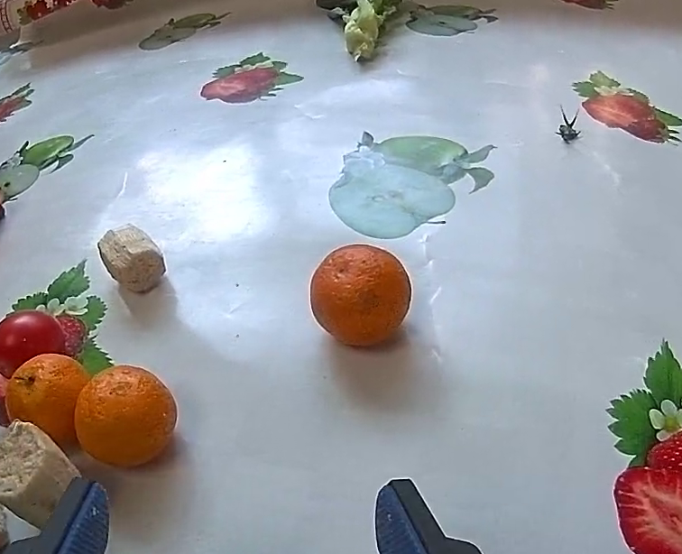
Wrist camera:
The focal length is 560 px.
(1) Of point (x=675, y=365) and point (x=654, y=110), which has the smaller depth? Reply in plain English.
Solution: When point (x=675, y=365) and point (x=654, y=110) are compared by distance to the camera, the closer is point (x=675, y=365).
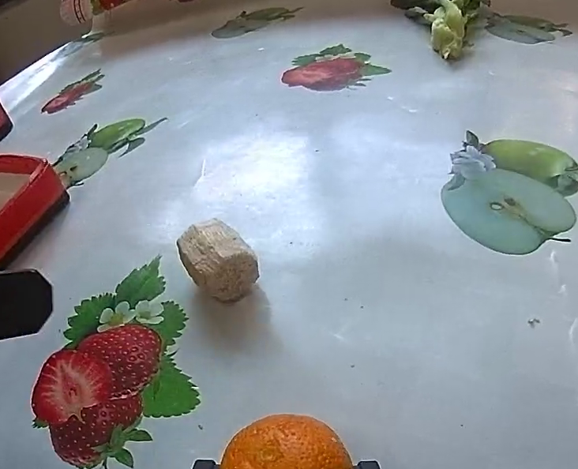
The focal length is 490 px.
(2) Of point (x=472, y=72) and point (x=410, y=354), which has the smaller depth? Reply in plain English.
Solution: When point (x=472, y=72) and point (x=410, y=354) are compared by distance to the camera, the closer is point (x=410, y=354).
